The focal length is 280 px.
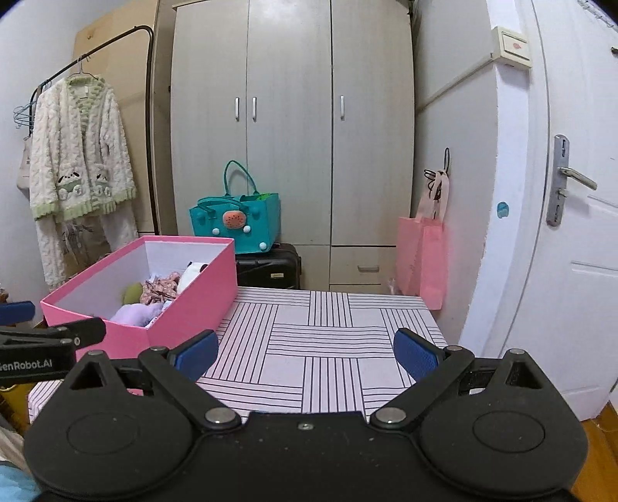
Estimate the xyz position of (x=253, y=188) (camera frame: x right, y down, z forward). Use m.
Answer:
(-0.206, -0.322, 1.123)

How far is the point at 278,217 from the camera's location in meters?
1.144

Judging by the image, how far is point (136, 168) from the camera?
1.188 m

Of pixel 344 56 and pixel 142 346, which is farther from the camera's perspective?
pixel 344 56

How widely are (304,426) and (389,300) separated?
1.606 ft

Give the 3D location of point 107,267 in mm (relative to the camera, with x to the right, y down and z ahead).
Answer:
(-326, -1, 398)

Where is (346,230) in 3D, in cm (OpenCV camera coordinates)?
(17.4, -16.0, 119.8)

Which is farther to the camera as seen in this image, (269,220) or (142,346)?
(269,220)

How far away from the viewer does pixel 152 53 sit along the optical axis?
723mm

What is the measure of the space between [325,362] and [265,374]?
7.9cm

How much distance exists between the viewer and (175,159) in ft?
3.546

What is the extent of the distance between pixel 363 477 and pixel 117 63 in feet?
5.633

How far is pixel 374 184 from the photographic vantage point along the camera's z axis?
3.675 ft

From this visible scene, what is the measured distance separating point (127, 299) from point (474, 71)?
91.3cm

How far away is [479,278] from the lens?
58.1 cm

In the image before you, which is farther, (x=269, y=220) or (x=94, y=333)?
(x=269, y=220)

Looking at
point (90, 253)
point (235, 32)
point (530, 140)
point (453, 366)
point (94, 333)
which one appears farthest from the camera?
point (90, 253)

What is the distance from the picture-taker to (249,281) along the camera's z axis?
104.1cm

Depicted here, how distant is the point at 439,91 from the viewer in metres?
0.765

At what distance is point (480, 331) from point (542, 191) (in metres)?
0.379

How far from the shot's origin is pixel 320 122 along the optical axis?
40.42 inches

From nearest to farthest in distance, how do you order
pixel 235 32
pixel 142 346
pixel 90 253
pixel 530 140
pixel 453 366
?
1. pixel 453 366
2. pixel 142 346
3. pixel 530 140
4. pixel 235 32
5. pixel 90 253

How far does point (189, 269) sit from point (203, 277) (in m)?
0.116
